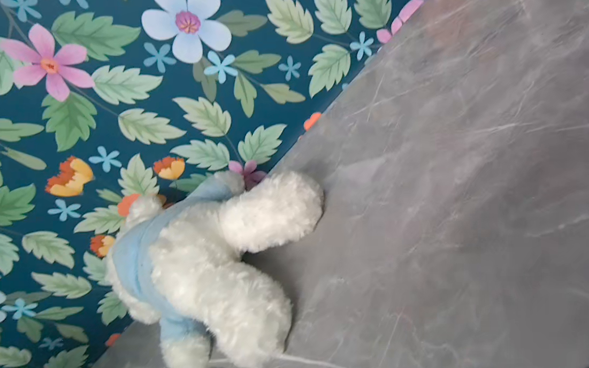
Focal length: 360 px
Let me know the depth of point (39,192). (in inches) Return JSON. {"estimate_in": 21.5}
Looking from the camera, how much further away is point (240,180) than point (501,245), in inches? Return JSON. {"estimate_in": 11.9}
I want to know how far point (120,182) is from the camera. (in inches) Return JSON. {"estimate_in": 21.6}
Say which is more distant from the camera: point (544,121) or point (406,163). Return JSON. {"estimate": "point (406,163)"}
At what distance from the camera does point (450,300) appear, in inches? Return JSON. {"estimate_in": 9.6}
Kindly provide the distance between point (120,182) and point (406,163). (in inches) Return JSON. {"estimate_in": 15.2}
